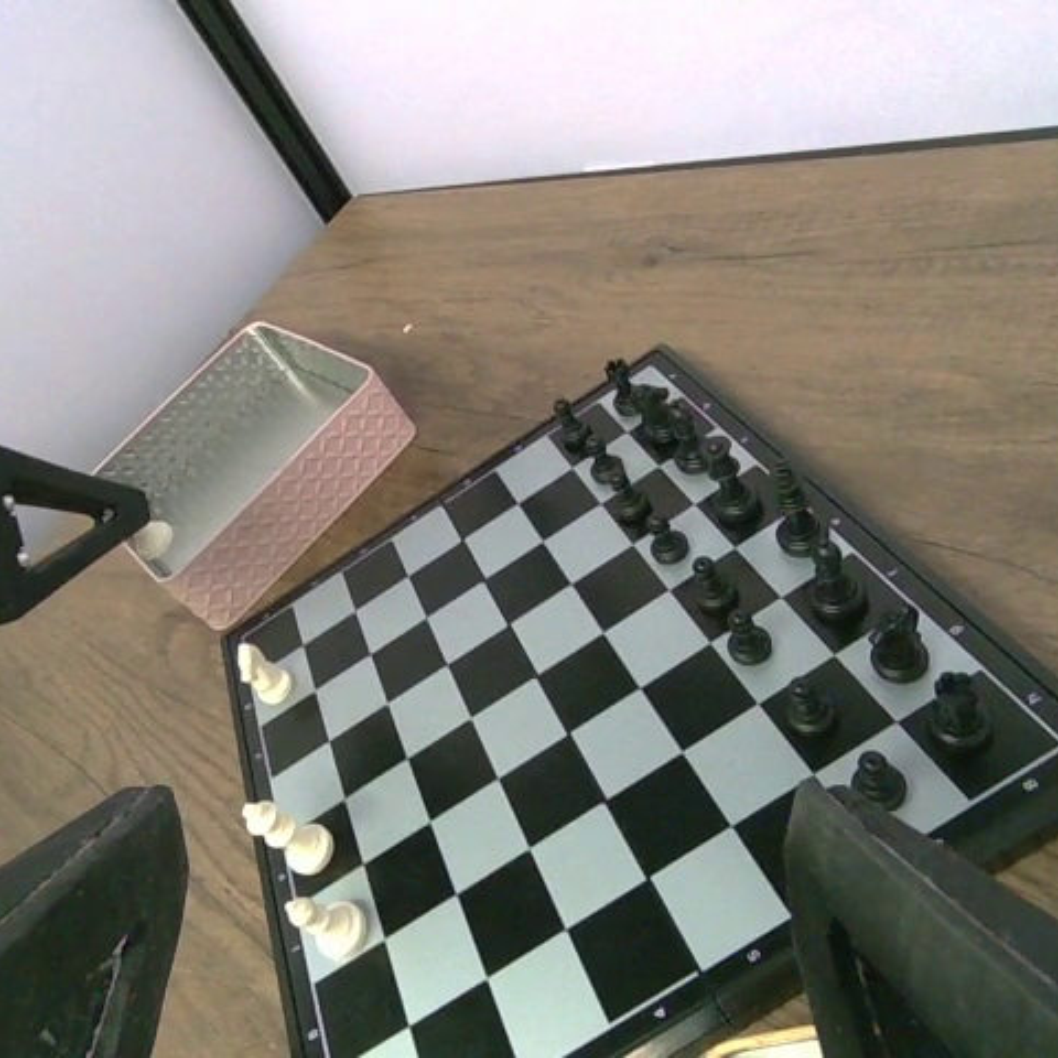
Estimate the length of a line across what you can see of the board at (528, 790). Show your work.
True size ≈ 28.0 cm
Edge pixels: (275, 946), (910, 557)
Size in the image = √((910 − 275)² + (946 − 557)²) = 745 px
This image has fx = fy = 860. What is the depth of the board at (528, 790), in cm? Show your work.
Distance from the camera = focal length × true size / size in the image = 860 × 28.0 / 745 = 32.3 cm
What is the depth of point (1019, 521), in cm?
31.7
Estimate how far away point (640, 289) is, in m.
0.51
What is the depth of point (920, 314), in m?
0.40
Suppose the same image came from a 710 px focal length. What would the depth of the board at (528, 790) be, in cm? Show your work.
Distance from the camera = focal length × true size / size in the image = 710 × 28.0 / 745 = 26.7 cm
